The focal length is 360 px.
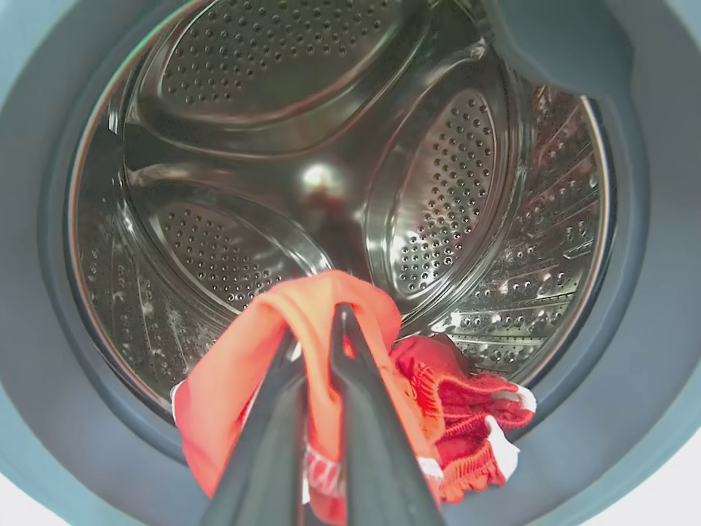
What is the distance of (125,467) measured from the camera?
0.597 ft

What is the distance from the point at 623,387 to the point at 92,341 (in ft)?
0.98

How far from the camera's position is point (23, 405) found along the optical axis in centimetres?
13.5

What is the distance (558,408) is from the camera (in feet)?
0.70

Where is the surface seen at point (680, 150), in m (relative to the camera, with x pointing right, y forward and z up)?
(0.113, 0.126, 0.039)

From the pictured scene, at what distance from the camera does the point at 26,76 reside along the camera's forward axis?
9.3 centimetres

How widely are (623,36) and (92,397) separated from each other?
279mm

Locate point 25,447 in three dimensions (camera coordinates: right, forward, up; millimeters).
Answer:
(-143, 136, -81)

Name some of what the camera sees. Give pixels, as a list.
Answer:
- steel drum (292,109)

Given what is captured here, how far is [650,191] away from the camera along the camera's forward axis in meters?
0.15

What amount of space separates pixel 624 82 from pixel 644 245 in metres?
0.08

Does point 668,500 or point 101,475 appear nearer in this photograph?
point 101,475

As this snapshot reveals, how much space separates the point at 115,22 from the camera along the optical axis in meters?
0.11

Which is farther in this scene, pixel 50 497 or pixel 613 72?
pixel 50 497

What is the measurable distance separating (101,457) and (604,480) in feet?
0.87

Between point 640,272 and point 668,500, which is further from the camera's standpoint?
point 668,500

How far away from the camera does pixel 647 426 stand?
171 millimetres

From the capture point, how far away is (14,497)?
147 millimetres
